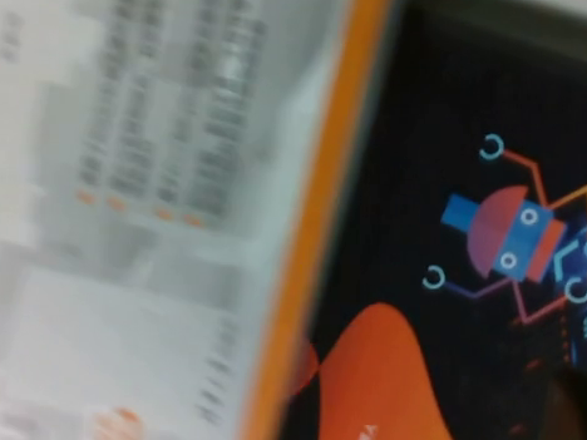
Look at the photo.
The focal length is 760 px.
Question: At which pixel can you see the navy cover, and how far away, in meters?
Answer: (x=488, y=267), 0.204 m

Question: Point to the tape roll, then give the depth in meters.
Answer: not found

